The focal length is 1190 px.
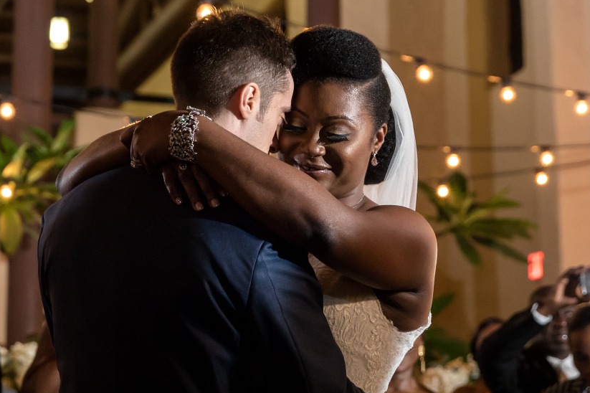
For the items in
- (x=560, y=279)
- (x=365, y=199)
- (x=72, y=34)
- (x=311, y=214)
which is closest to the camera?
(x=311, y=214)

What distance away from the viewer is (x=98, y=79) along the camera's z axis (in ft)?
39.5

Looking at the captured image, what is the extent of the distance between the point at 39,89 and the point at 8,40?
32.4 feet

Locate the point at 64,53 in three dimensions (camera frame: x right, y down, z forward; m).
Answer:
(-3.56, -2.21, 18.22)

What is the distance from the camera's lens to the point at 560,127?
34.2ft

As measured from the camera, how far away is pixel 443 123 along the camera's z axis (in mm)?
11605

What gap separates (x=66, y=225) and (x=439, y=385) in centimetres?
589

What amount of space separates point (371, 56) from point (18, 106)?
7.09 meters

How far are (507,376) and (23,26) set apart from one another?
5.10 metres

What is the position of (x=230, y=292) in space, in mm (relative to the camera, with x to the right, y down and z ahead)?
(-104, 156, 1920)

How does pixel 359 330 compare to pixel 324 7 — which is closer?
pixel 359 330

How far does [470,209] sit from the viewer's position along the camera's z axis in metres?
9.74

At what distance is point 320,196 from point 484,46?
10.1 metres

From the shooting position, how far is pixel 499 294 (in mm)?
11451

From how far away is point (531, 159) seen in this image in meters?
11.0

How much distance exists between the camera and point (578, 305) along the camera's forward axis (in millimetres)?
5501

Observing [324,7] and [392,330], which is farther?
[324,7]

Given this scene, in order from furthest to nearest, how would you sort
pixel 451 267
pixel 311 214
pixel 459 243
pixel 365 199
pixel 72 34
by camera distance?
1. pixel 72 34
2. pixel 451 267
3. pixel 459 243
4. pixel 365 199
5. pixel 311 214

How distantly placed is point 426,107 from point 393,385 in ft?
23.8

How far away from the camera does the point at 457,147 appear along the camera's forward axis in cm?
1044

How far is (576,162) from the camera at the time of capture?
10.4m

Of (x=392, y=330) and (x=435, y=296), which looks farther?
(x=435, y=296)

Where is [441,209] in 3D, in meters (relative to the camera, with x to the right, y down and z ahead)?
(1.19, 0.11, 9.72)
